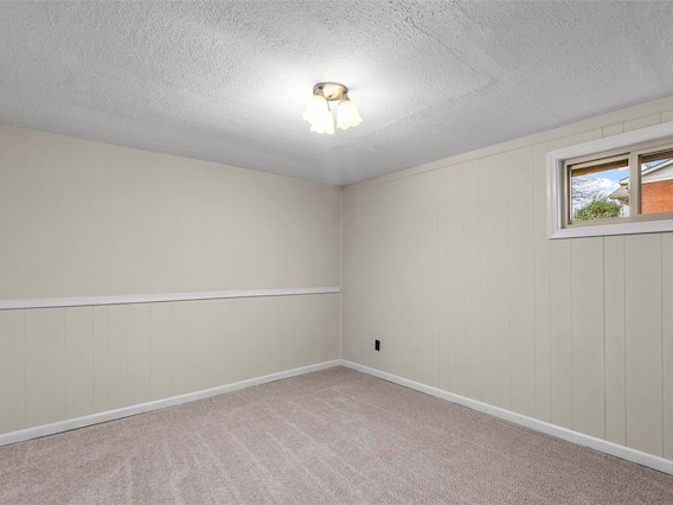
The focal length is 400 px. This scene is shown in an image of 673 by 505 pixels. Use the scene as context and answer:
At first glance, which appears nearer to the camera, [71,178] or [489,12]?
[489,12]

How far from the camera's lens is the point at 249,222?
4132 mm

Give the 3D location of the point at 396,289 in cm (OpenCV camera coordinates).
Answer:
(63, 39, 420)

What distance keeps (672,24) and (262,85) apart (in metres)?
1.95

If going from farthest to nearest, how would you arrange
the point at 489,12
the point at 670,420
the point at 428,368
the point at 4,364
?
1. the point at 428,368
2. the point at 4,364
3. the point at 670,420
4. the point at 489,12

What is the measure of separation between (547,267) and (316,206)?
2590 millimetres

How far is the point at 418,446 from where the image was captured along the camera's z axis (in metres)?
2.75

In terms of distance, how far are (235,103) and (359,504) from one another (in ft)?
7.96

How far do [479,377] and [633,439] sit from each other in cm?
111

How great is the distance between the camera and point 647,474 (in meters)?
2.37

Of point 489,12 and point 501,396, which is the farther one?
point 501,396

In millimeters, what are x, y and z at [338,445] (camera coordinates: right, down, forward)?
(12, 1325, 2763)

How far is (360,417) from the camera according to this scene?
324 cm

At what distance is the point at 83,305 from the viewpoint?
3160 mm

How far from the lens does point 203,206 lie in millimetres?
3810

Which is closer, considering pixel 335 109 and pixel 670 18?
pixel 670 18

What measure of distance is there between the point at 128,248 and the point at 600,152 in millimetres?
3679

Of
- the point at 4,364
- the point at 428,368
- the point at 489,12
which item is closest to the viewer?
the point at 489,12

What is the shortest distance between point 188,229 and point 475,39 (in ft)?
9.35

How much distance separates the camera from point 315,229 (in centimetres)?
469

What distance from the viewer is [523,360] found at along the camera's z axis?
10.2ft

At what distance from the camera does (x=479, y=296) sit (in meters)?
3.42

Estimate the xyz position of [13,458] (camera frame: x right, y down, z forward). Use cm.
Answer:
(-209, 133, 262)
